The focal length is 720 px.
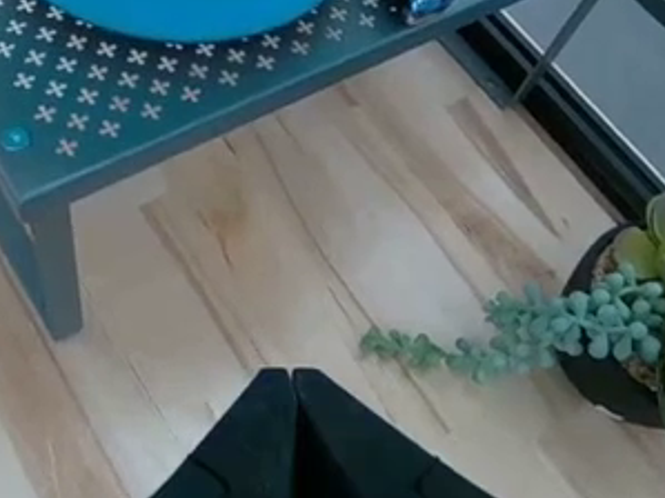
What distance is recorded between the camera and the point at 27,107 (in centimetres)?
23.4

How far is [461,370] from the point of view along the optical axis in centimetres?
37.7

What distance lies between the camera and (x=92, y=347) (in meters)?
0.337

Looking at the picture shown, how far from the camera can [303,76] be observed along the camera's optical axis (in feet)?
0.886

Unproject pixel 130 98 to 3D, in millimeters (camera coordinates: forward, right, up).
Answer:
(246, -71, 52)

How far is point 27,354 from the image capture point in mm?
327

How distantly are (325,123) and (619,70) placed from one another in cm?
155.9

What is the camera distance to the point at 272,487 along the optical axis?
0.221ft

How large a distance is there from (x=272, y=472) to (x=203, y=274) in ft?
1.006

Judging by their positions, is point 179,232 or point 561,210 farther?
point 561,210

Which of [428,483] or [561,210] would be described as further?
[561,210]

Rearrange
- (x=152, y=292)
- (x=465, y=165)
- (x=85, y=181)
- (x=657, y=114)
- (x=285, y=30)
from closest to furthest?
1. (x=85, y=181)
2. (x=285, y=30)
3. (x=152, y=292)
4. (x=465, y=165)
5. (x=657, y=114)

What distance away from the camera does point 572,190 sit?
1.507 ft

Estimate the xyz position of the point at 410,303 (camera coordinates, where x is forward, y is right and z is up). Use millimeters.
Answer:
(393, 39, -29)

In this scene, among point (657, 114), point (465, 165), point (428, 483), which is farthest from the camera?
point (657, 114)

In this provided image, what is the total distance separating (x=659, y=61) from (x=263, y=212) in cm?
171.5

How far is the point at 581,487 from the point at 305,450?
0.321 m

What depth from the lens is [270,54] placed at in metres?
0.270

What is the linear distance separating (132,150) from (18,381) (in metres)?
0.150

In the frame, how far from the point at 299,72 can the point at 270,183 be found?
0.469 ft

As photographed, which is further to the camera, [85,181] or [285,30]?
[285,30]

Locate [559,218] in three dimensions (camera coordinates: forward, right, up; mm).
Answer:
(446, 130, 17)

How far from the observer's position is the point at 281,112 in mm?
434
